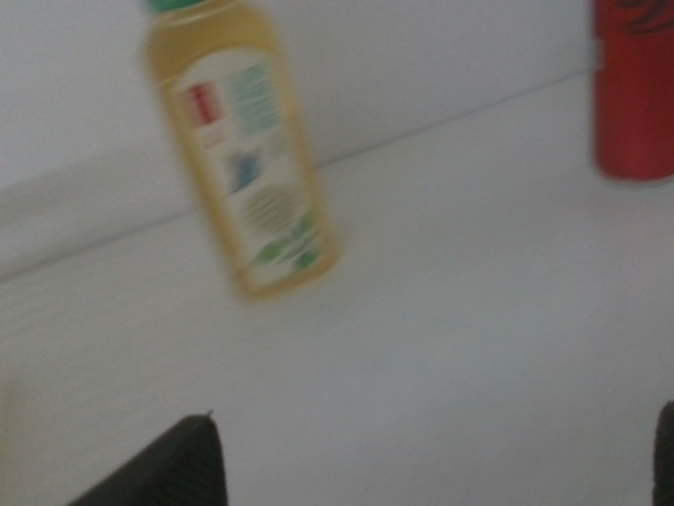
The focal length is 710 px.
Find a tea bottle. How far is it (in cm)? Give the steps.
Pixel: (239, 149)
Opposite edges: (184, 156), (298, 118)
Size in pixels = √((298 − 184)² + (156 − 118)²) = 120 px
Actual size ≈ 5.7 cm
Depth = focal length × actual size ÷ size in pixels = 710 × 5.7 ÷ 120 = 33.7 cm
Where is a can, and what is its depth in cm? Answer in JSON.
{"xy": [645, 86], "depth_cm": 34.6}
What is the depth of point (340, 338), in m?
0.36
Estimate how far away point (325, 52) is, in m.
0.49
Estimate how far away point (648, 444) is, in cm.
26.2
